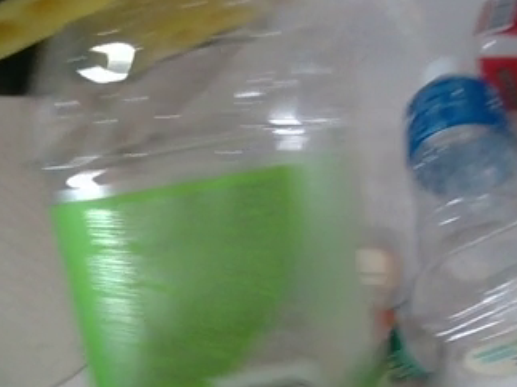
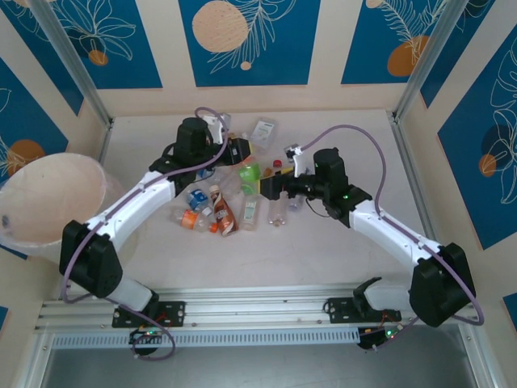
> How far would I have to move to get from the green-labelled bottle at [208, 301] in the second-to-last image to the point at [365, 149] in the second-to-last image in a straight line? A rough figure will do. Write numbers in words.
sixteen inches
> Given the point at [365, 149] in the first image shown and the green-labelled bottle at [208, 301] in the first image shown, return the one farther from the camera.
the point at [365, 149] in the first image shown
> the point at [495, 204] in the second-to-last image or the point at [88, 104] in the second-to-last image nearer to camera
the point at [88, 104] in the second-to-last image
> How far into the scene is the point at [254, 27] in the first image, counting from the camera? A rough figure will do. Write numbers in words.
four inches
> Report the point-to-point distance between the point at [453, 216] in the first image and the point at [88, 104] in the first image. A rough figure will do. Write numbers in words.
ten inches
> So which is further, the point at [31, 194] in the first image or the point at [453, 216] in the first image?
the point at [31, 194] in the first image
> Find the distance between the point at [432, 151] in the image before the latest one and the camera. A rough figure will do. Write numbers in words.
fourteen inches
